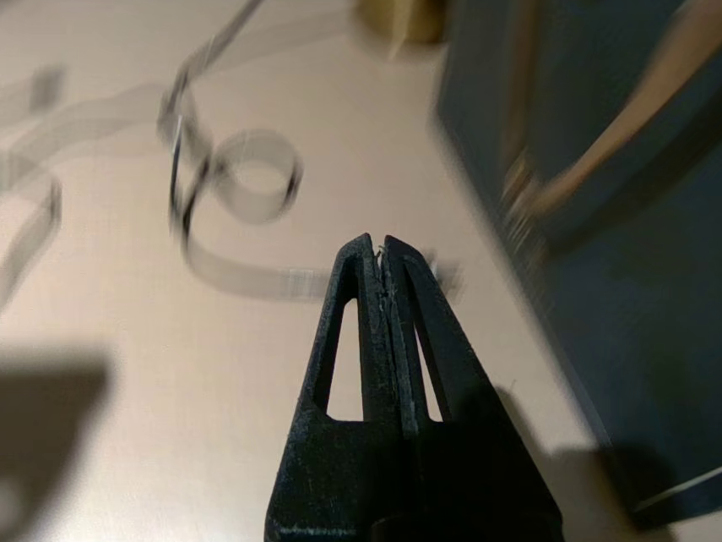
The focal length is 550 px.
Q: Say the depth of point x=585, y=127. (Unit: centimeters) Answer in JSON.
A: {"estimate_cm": 25.0}
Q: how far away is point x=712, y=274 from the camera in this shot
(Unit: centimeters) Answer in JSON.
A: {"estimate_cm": 20.7}
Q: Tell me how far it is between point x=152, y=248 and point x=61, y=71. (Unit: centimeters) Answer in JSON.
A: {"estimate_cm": 22.8}
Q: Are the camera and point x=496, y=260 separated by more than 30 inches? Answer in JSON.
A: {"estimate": false}
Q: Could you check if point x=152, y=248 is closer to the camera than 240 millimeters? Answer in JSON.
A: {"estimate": false}
